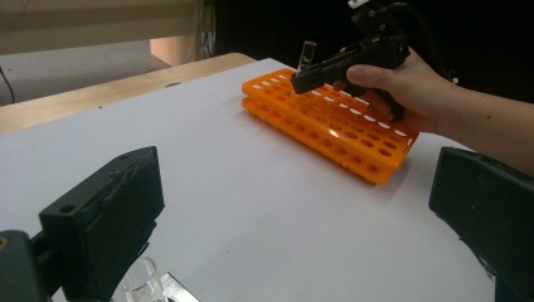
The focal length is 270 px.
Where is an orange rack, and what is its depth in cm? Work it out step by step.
Location: (321, 116)
Edge pixels: (256, 78), (402, 161)
Span in pixels = √((402 − 256)² + (161 − 78)²) = 168 px
Physical span ≈ 24.2 cm
Depth = focal length × physical span ÷ span in pixels = 270 × 24.2 ÷ 168 = 38.9 cm
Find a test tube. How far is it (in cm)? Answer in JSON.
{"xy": [309, 48], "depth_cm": 34.5}
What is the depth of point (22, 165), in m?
0.281
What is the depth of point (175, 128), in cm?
37.6
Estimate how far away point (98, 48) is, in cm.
213.2
